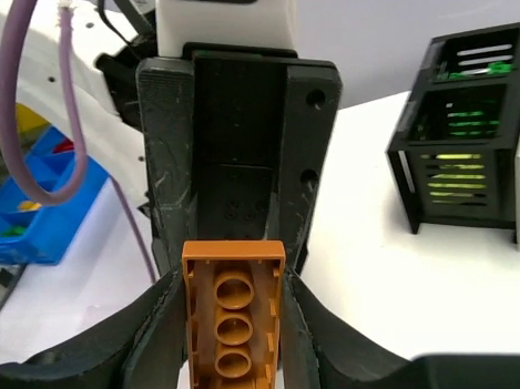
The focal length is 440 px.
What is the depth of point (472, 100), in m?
0.426
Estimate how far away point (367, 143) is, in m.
0.628
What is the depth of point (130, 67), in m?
0.311
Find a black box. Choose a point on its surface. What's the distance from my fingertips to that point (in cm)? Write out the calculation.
Where the fingertips would meet: at (234, 278), depth ~ 14.9 cm
Black box: at (450, 151), depth ~ 38.1 cm
Forward = object depth - fingertip depth = 38.1 - 14.9 = 23.2 cm
Right of the fingertips ~ 18.0 cm
Down from the fingertips ~ -8.6 cm
Distance = sqrt(forward**2 + right**2 + down**2) = sqrt(23.2**2 + 18.0**2 + (-8.6)**2) = 30.6 cm
